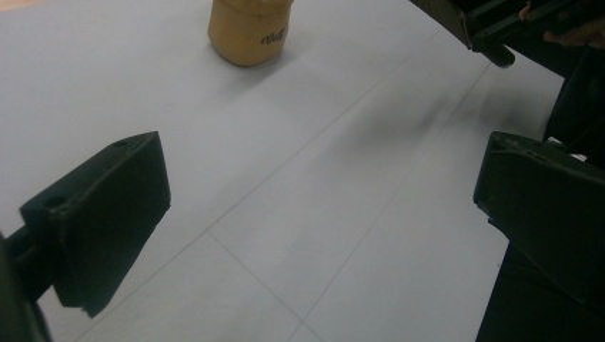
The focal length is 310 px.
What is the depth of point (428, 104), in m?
0.374
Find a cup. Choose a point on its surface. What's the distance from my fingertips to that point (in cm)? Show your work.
Where the fingertips would meet: at (316, 157), depth ~ 10.8 cm
Cup: at (250, 27), depth ~ 29.3 cm
Forward = object depth - fingertip depth = 29.3 - 10.8 = 18.5 cm
Right of the fingertips ~ -5.4 cm
Down from the fingertips ~ -13.2 cm
Straight-line distance = sqrt(forward**2 + right**2 + down**2) = sqrt(18.5**2 + (-5.4)**2 + (-13.2)**2) = 23.4 cm
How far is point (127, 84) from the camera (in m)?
0.280
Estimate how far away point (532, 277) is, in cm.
27.0
